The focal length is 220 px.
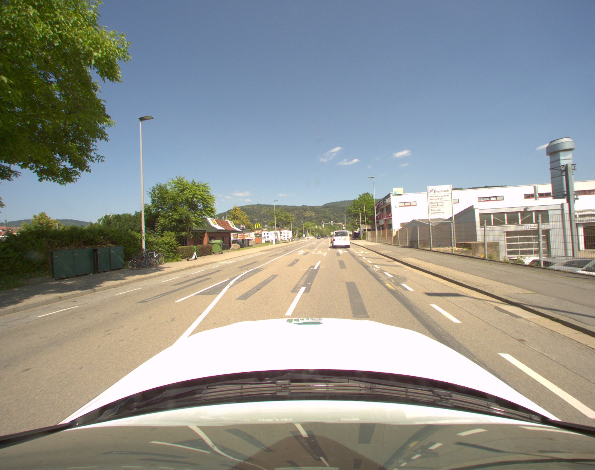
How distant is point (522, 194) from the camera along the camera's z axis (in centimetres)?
4101

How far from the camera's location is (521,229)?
1746 centimetres

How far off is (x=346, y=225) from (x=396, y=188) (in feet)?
102

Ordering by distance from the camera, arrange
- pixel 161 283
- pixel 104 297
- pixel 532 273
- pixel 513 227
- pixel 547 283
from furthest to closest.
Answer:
1. pixel 513 227
2. pixel 161 283
3. pixel 104 297
4. pixel 532 273
5. pixel 547 283

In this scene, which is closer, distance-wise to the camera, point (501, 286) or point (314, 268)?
point (501, 286)

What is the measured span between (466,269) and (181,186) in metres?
20.8

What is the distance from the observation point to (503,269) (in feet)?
23.2

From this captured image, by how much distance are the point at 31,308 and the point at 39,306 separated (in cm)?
16

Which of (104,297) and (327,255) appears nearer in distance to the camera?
(104,297)

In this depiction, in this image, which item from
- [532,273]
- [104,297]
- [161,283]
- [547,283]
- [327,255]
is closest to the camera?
[547,283]

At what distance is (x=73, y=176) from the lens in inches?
406

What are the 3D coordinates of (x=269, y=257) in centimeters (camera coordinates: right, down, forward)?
(-241, 176, 1647)

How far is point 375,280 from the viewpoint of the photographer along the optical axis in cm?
720

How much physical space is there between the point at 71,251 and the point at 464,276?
51.1 ft

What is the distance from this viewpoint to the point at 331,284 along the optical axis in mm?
6694

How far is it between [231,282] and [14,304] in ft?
18.9

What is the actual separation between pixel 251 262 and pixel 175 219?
893 cm

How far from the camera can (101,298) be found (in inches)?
272

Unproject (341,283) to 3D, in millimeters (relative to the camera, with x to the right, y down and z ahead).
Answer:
(1198, 1499, 6714)

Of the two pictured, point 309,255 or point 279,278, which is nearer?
point 279,278

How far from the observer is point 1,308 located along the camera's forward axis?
5924 mm

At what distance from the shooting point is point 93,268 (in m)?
10.9

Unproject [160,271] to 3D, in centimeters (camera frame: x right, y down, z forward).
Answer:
(-736, 195, 1159)
